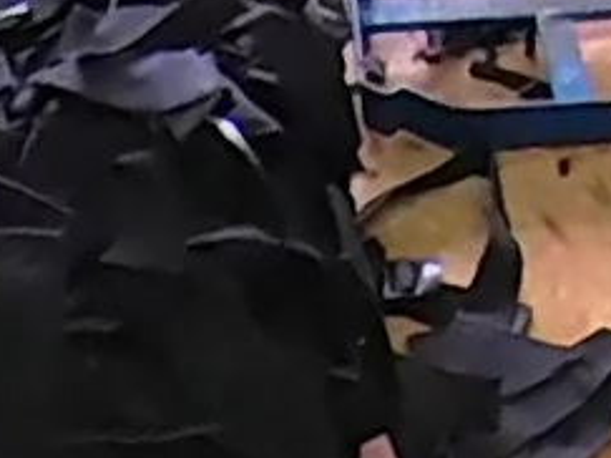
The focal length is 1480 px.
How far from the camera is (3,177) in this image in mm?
599

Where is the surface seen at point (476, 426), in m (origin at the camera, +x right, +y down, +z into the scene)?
(0.076, 0.088, 0.658)

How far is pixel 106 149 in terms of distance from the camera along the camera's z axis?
0.607 metres

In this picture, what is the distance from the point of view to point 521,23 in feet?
2.592

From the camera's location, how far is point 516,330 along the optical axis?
70.2 centimetres

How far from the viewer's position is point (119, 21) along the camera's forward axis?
598 mm

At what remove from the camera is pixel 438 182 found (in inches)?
29.52

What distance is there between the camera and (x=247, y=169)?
56.7cm

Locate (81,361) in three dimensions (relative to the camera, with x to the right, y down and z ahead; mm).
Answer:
(-80, 47, 550)

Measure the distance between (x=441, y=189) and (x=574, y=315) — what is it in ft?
0.310

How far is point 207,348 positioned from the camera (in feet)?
1.855

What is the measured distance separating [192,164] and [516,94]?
26.5 centimetres

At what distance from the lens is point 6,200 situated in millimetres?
578

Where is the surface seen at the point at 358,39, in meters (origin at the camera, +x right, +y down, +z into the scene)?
(0.028, -0.101, 0.787)
